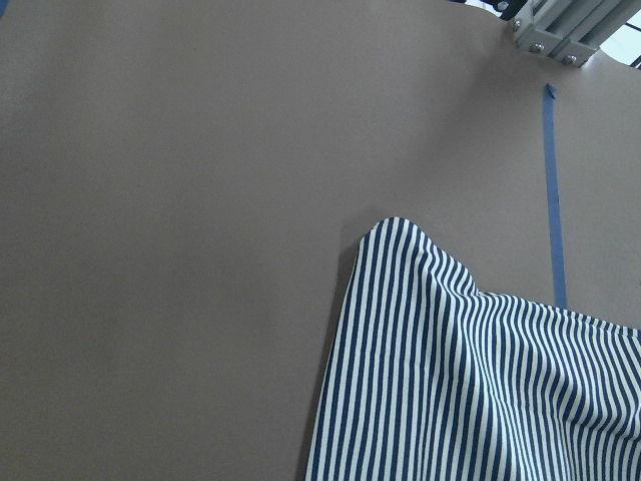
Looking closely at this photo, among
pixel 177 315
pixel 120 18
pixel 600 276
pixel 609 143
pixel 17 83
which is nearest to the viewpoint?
pixel 177 315

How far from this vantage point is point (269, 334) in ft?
0.862

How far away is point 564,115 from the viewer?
0.382 meters

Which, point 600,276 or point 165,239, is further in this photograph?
point 600,276

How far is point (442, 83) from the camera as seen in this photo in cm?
35.9

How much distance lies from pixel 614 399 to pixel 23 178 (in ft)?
1.245

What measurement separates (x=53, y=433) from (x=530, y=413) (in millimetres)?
262

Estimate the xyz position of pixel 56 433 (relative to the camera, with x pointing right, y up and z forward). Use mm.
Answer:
(-127, -91, 222)

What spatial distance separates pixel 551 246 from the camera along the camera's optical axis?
0.334m

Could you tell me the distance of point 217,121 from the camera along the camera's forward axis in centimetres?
29.9

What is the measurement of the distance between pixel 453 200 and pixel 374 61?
12.1cm

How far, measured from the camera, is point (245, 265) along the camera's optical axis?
27.2 cm

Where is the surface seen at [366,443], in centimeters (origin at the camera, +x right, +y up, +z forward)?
(2.4, -10.8, 25.2)

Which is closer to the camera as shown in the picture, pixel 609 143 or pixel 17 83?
pixel 17 83

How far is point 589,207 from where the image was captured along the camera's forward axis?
0.354 m

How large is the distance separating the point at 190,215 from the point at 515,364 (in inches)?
8.58

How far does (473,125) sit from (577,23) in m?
0.119

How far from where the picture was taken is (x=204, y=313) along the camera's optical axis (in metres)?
0.257

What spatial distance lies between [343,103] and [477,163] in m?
0.108

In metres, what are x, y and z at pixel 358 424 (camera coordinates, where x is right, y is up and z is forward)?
(0.020, -0.099, 0.254)

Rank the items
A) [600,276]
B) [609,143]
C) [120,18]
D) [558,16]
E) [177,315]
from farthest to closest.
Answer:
[609,143] > [558,16] > [600,276] > [120,18] > [177,315]

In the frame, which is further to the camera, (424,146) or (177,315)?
(424,146)

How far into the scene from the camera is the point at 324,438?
0.815 feet
